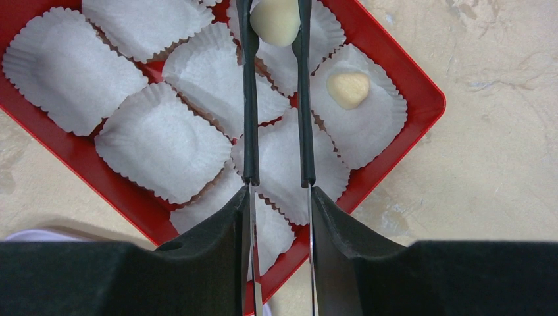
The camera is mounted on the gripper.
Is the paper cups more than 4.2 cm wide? yes
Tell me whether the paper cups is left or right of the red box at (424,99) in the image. left
